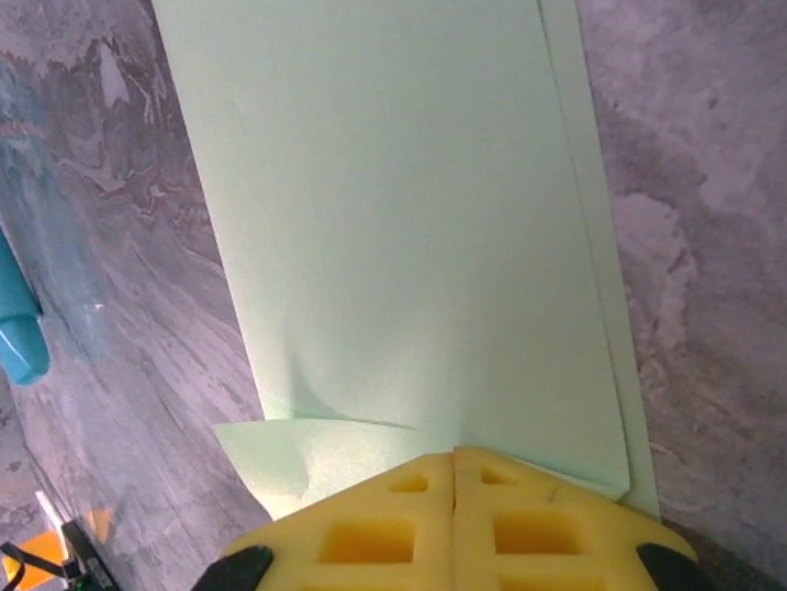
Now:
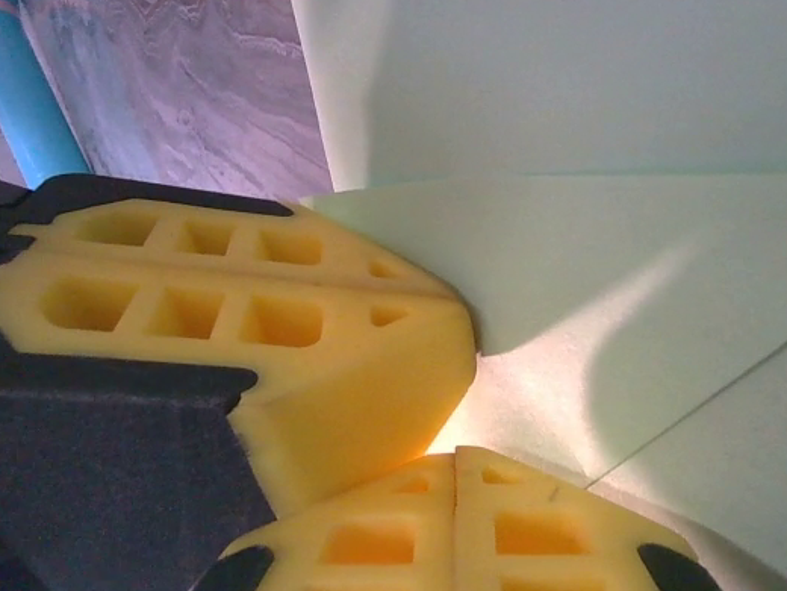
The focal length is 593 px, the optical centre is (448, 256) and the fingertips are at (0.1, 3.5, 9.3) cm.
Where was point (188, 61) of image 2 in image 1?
[139, 248]
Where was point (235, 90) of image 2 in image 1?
[183, 287]
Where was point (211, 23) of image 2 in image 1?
[162, 230]
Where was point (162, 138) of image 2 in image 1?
[112, 296]
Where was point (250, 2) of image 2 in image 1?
[197, 230]
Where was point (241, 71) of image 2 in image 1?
[189, 277]
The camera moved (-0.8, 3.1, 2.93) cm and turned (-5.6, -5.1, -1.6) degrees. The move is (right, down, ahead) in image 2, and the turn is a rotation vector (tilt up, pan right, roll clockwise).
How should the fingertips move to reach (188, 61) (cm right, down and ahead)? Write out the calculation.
In image 1: (139, 248)
Lens distortion: small
Corrected for the turn = (139, 248) rotated by (5.6, 5.1, 1.6) degrees = (203, 184)
Disparity in y = 184 - 61 = 123 px
Pixels from centre = 184 - 256 = -72 px
Depth = (focal length * move down - pixels from centre * move ahead) / disparity = (593 * 3.1 - (-72) * 2.93) / 123 = (1838.3 - (-210.96)) / 123 = 2049.26 / 123 = 16.7 cm
Right of the camera = (x - centre x) * depth / focal length = (188 - 448) * 16.7 / 593 = -7.3 cm
Down from the camera = (y - centre y) * depth / focal length = (61 - 256) * 16.7 / 593 = -5.5 cm
From the fingertips = (right, down, depth) - fingertips = (-7.3, -5.5, 16.7) - (0.1, 3.5, 9.3) = (-7.4, -9.0, 7.4) cm
Is that point where the fingertips would close? no
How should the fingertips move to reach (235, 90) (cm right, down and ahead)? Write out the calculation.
In image 1: (183, 287)
Lens distortion: small
Corrected for the turn = (183, 287) rotated by (5.6, 5.1, 1.6) degrees = (244, 222)
Disparity in y = 222 - 90 = 132 px
Pixels from centre = 222 - 256 = -34 px
Depth = (focal length * move down - pixels from centre * move ahead) / disparity = (593 * 3.1 - (-34) * 2.93) / 132 = (1838.3 - (-99.62)) / 132 = 1937.92 / 132 = 14.7 cm
Right of the camera = (x - centre x) * depth / focal length = (235 - 448) * 14.7 / 593 = -5.3 cm
Down from the camera = (y - centre y) * depth / focal length = (90 - 256) * 14.7 / 593 = -4.1 cm
From the fingertips = (right, down, depth) - fingertips = (-5.3, -4.1, 14.7) - (0.1, 3.5, 9.3) = (-5.4, -7.6, 5.4) cm
Is that point where the fingertips would close? no
